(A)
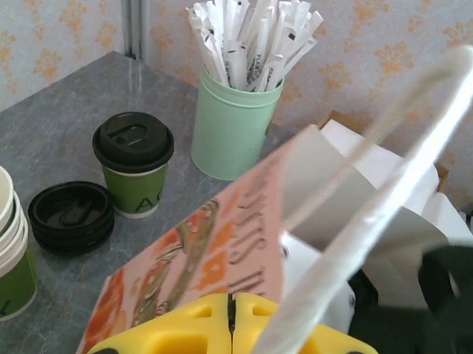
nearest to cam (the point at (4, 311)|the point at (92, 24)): The point at (4, 311)
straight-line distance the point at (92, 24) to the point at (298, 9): 41.6 cm
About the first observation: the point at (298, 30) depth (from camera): 39.1 cm
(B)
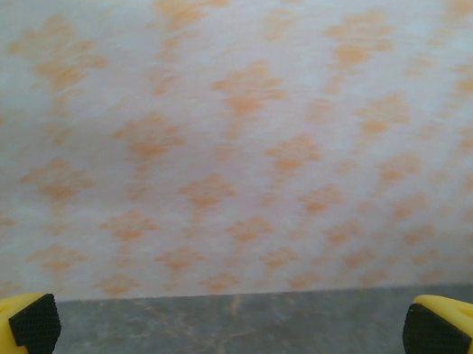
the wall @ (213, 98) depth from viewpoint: 29.1 cm
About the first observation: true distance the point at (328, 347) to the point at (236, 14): 43.9 cm
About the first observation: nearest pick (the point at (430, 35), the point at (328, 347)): The point at (328, 347)
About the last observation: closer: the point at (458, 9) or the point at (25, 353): The point at (25, 353)
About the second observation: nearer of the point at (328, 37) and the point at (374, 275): The point at (328, 37)
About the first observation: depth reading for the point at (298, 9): 39.8 cm
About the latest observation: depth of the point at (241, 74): 28.1 cm
